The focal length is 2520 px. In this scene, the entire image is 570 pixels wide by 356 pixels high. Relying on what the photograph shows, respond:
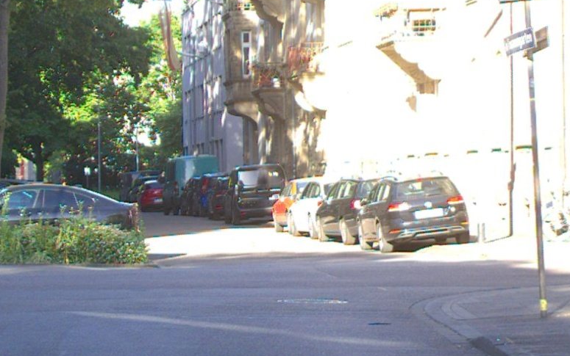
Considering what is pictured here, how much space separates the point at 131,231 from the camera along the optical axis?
42.5m

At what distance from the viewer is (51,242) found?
4245 centimetres

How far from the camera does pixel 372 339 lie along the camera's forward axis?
21.9m

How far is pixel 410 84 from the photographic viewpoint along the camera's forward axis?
7605 centimetres

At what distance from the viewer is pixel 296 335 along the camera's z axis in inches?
874

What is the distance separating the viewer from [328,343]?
840 inches

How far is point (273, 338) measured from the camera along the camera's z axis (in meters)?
21.6

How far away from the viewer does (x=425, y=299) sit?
28.1m

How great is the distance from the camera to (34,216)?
4695 centimetres
